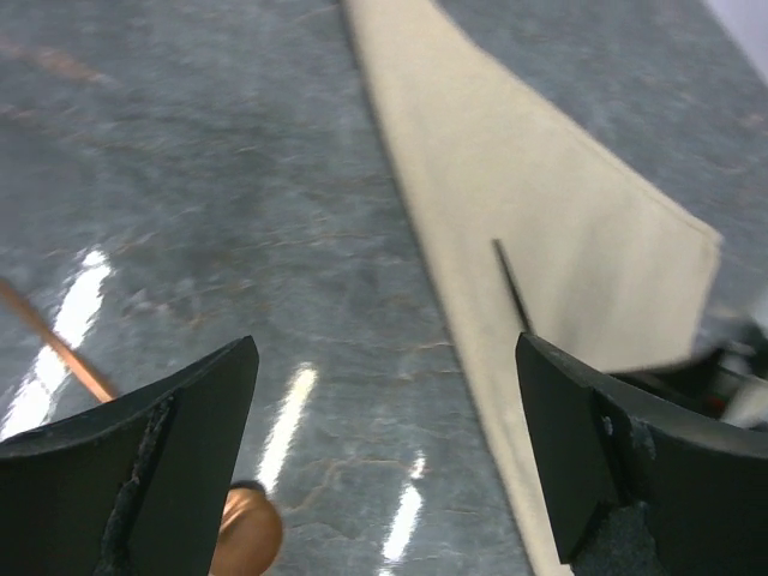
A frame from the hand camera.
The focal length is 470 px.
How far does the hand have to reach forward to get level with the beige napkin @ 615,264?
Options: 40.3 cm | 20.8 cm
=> 20.8 cm
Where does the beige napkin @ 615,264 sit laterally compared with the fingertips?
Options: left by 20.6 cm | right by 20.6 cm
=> right by 20.6 cm
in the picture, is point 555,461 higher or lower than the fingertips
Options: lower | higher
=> lower
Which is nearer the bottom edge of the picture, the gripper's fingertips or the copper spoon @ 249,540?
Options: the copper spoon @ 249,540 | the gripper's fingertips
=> the copper spoon @ 249,540
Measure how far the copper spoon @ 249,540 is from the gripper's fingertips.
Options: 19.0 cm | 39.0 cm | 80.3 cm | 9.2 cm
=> 19.0 cm
